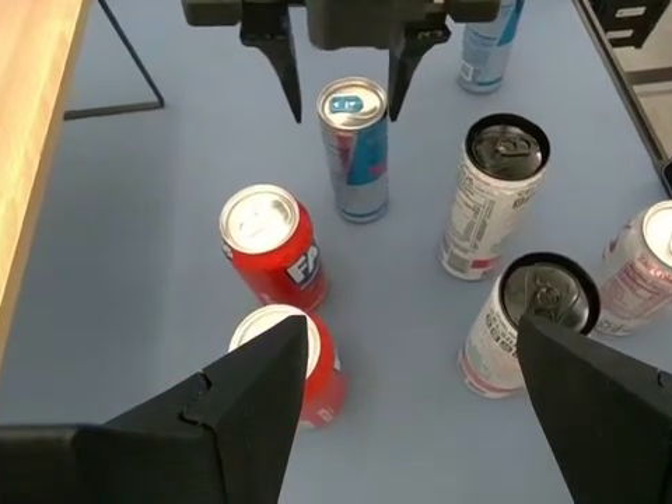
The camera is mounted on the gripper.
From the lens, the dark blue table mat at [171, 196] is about 475 millimeters away.
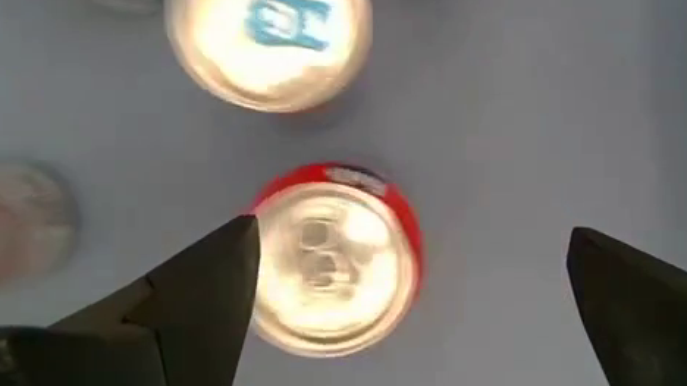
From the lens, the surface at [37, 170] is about 278 millimeters away.
